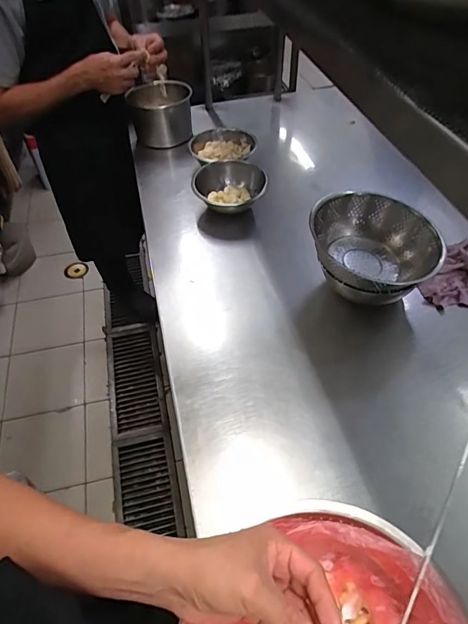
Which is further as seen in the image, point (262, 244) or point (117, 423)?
point (117, 423)

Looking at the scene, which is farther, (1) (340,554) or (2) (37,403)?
(2) (37,403)

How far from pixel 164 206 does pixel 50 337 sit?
1.06 m

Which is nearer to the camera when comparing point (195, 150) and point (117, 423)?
point (195, 150)

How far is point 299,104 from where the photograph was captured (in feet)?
4.54

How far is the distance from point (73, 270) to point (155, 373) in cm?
75.8

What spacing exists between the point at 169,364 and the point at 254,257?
30.1 centimetres

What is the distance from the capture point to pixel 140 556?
0.33 m

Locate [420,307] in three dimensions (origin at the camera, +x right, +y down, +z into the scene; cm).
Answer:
(34.5, -0.9, 78.7)

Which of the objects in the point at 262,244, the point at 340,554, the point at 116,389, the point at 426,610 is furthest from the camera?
the point at 116,389

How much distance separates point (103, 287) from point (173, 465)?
0.95 m

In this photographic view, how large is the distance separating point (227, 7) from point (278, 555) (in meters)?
1.93

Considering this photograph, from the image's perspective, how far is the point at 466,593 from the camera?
492mm

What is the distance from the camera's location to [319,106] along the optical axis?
1.33 metres

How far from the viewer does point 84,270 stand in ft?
6.89

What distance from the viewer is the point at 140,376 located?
66.92 inches

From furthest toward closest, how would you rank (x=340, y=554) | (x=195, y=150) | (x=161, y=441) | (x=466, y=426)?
(x=161, y=441) → (x=195, y=150) → (x=466, y=426) → (x=340, y=554)

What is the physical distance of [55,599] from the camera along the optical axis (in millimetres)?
307

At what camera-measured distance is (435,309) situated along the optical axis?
2.570 ft

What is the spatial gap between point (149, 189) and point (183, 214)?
0.14 meters

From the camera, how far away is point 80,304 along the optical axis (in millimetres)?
1979

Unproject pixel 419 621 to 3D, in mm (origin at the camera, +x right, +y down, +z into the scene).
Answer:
(182, 303, 416)

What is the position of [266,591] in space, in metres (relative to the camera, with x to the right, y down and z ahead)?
(0.024, 0.203, 0.310)
